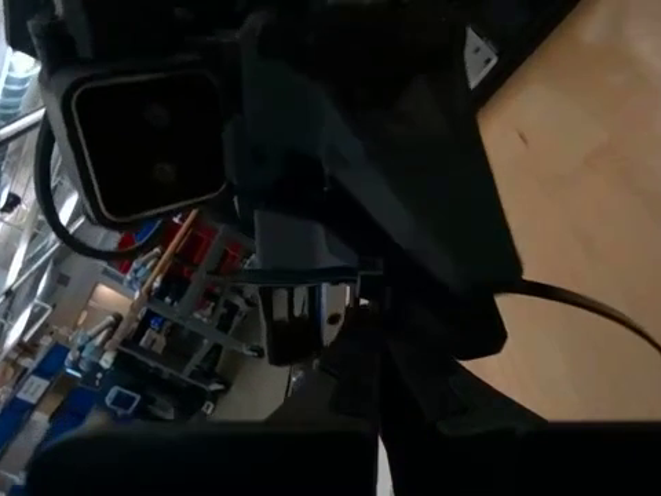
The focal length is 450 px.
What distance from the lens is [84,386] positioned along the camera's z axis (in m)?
3.451

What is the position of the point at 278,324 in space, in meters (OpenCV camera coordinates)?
(-0.021, 0.031, 0.181)

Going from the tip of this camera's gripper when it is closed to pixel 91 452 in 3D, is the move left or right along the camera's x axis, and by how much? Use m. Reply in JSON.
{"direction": "left", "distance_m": 0.032}

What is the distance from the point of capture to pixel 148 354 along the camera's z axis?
3.346 m

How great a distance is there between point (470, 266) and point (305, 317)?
11.5 cm

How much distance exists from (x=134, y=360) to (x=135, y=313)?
0.377 metres

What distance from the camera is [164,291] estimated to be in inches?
141.99

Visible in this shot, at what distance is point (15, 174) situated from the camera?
14.342 ft

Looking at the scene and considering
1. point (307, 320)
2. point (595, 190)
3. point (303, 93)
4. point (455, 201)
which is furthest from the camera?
point (595, 190)

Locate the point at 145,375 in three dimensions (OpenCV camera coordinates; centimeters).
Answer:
(-140.2, 96.6, 339.3)

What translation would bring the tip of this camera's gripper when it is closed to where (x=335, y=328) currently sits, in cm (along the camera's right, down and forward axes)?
(-1.1, 1.2, 6.8)

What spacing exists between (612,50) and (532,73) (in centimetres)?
8.9

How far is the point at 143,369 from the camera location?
3.380m

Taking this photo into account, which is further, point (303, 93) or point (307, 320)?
point (307, 320)

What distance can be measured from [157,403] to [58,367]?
50.49 inches

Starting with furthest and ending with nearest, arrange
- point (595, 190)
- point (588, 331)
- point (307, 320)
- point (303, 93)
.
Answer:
point (595, 190) → point (588, 331) → point (307, 320) → point (303, 93)

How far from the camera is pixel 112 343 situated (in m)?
3.252

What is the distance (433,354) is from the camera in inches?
3.12

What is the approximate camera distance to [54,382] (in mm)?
4032

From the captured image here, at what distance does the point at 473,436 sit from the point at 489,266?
0.108 feet

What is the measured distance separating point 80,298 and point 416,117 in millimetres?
5087

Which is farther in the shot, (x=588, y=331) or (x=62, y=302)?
(x=62, y=302)

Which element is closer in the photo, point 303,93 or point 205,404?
point 303,93

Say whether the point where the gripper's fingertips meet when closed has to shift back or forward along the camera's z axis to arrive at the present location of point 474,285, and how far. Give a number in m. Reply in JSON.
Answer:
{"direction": "back", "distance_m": 0.033}

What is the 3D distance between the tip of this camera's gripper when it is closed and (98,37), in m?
0.111

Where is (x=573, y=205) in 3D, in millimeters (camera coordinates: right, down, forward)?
(147, -25, 265)

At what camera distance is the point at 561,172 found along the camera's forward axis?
0.292 meters
